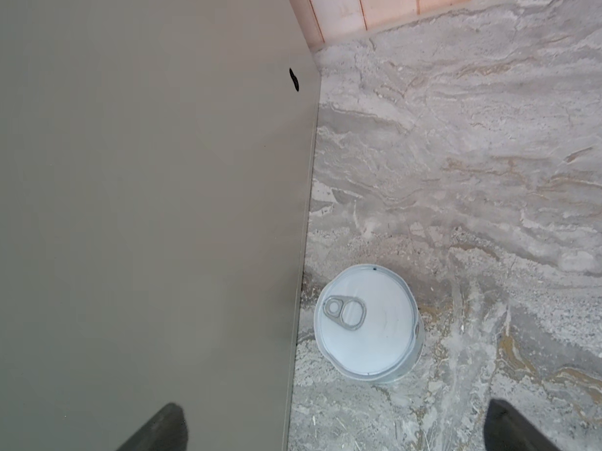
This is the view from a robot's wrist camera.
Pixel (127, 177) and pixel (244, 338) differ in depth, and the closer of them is pixel (127, 177).
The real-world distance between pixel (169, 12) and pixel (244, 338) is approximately 0.192 meters.
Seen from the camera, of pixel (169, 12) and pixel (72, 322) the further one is pixel (169, 12).
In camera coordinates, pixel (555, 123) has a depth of 0.287 meters.
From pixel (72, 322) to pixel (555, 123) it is 0.378 meters.
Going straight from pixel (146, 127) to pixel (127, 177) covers 0.028 meters.
